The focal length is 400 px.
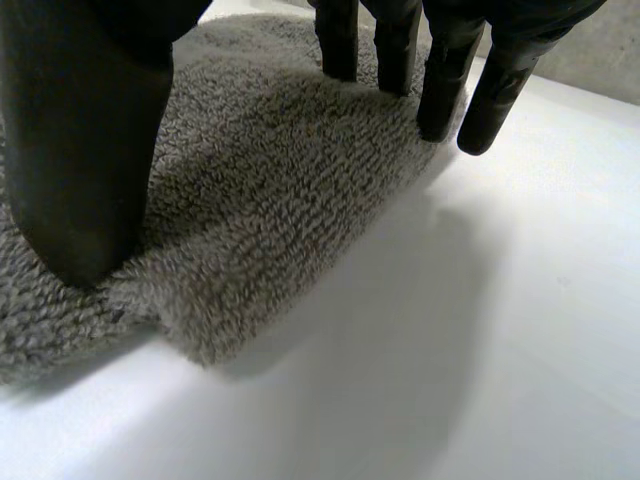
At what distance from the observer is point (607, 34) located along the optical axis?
0.48m

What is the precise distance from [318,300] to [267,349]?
0.04 metres

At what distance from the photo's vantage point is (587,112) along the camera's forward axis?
45.0 cm

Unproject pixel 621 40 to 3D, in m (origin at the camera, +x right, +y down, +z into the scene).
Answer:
(0.374, -0.241, 0.479)

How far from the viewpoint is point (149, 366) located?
0.22 meters

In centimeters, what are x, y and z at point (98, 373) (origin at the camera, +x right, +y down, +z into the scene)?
(-11.8, 7.4, 21.2)

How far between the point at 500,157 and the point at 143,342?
336mm

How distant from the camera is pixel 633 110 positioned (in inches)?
18.30

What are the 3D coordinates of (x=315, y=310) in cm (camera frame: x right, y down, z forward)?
(-0.1, 4.6, 24.6)

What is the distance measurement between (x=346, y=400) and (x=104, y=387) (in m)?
0.13

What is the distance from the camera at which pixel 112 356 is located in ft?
0.72

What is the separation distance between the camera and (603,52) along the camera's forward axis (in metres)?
0.49

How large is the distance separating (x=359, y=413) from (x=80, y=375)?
15.1 centimetres

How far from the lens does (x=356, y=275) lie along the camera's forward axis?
0.27 m

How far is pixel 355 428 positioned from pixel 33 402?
0.548ft

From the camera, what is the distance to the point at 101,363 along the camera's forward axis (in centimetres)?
21.6

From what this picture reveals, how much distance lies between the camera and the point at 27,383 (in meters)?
0.20
